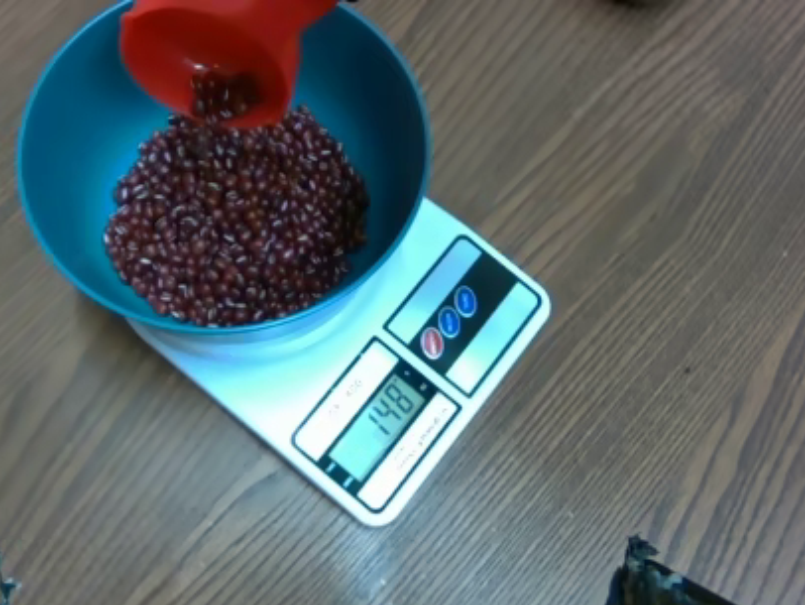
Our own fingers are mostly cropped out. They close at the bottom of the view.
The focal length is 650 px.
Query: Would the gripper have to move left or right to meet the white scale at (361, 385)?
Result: Right, no doubt.
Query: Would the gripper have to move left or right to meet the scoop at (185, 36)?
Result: Left, no doubt.
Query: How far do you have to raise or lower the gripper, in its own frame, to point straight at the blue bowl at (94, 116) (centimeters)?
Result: The gripper should go 4.3 centimeters up.
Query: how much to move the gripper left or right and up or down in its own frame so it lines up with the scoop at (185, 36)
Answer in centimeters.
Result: It's 4.3 centimeters left and 7.5 centimeters up.
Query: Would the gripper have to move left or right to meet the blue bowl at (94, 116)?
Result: Left, no doubt.
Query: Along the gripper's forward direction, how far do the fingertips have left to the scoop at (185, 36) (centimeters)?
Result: Around 17.9 centimeters to go.
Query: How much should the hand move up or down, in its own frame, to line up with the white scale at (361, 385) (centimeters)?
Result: The gripper should go 7.7 centimeters down.
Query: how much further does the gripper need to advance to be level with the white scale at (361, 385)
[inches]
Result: About 8.1 inches along the axis.
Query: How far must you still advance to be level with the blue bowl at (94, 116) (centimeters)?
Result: 24.5 centimeters along the approach axis.
